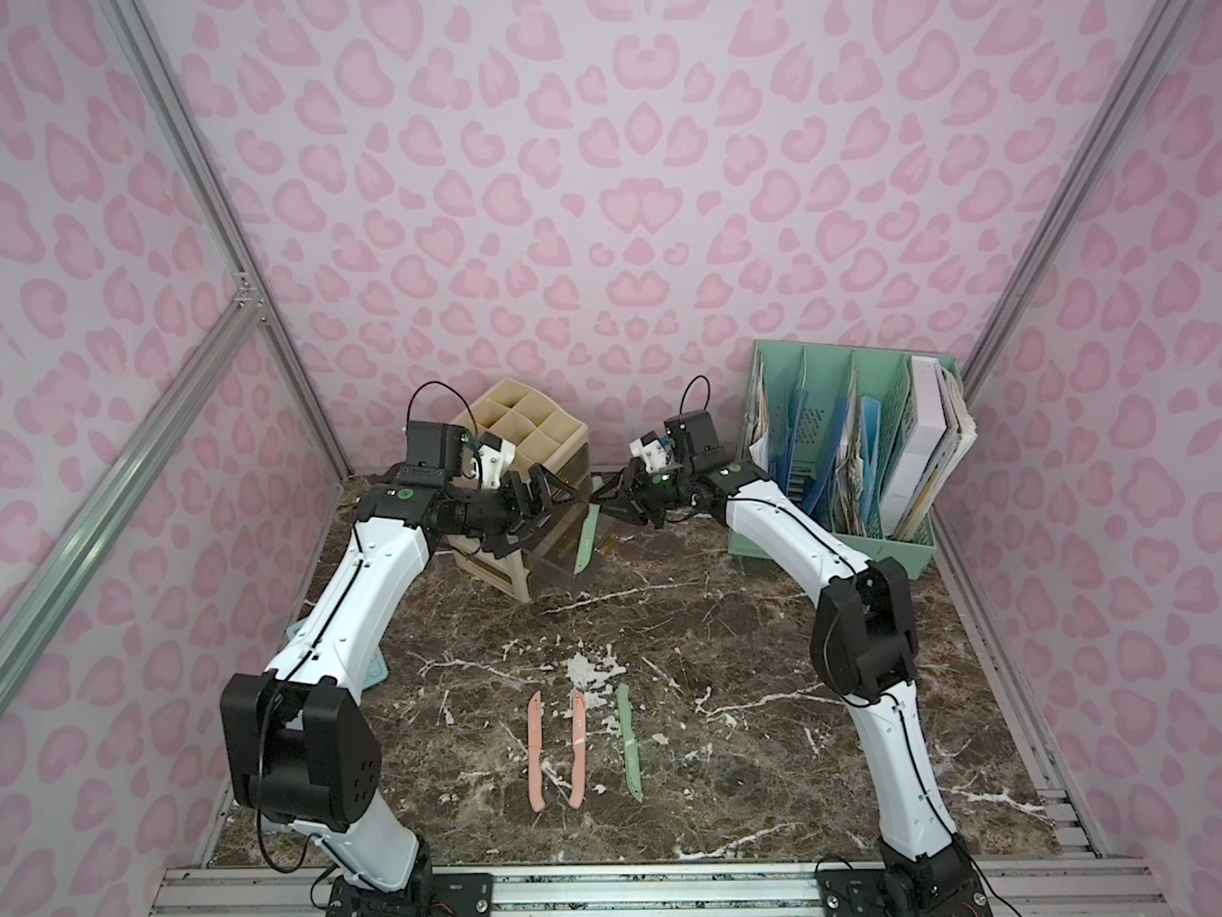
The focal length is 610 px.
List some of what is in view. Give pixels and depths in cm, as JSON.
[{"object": "aluminium mounting rail", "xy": [197, 908], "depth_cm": 75.9}, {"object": "white book in rack", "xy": [939, 429], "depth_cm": 91.8}]
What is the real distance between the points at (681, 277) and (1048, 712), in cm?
89.3
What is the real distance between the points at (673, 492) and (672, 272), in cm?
37.6
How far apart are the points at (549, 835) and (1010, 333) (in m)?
1.053
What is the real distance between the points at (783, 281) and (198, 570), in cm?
98.2
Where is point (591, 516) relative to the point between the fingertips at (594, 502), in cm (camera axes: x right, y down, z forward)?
-0.5, 2.2, -0.8
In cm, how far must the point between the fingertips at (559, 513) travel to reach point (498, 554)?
9.7
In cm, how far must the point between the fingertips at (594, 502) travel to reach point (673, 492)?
15.0
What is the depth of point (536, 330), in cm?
104.6
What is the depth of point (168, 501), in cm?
80.4
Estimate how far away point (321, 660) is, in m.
0.470
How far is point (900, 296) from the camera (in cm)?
99.7
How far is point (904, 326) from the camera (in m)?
1.034
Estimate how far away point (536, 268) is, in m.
0.965
